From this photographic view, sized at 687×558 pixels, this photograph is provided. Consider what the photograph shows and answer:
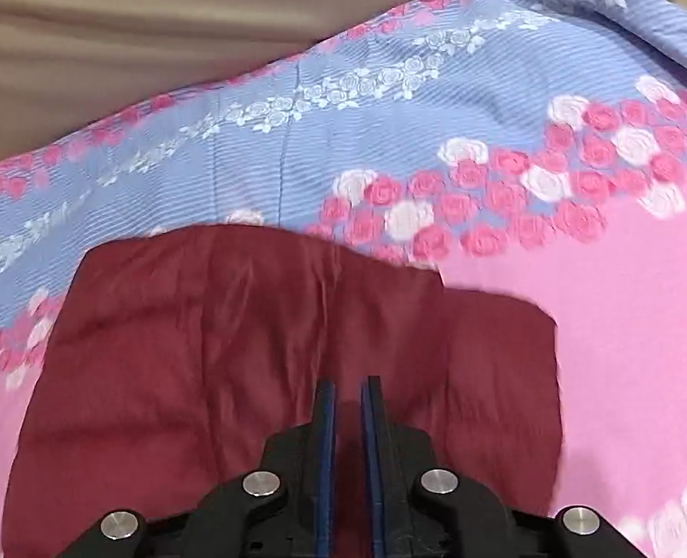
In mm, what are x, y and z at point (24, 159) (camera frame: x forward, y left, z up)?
(552, 484, 180)

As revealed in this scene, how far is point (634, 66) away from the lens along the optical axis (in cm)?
31.5

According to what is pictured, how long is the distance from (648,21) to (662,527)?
0.39m

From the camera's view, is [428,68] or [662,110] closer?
[662,110]

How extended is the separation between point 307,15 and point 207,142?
0.20 m

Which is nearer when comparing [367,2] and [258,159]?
[258,159]

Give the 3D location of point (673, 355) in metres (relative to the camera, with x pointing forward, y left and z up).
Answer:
(0.196, -0.177, -0.041)

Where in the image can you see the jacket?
(227, 347)

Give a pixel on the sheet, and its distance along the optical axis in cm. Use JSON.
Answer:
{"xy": [677, 302], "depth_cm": 21.4}

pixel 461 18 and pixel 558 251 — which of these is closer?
pixel 558 251

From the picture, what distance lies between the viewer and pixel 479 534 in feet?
0.20

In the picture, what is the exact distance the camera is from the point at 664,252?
238 millimetres

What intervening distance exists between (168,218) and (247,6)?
26.9 cm

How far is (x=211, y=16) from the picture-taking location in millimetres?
455

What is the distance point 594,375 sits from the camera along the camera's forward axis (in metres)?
0.21

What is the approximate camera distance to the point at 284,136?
42.1cm

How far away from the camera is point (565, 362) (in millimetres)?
218

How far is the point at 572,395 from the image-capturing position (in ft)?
0.67

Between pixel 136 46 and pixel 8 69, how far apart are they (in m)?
0.19
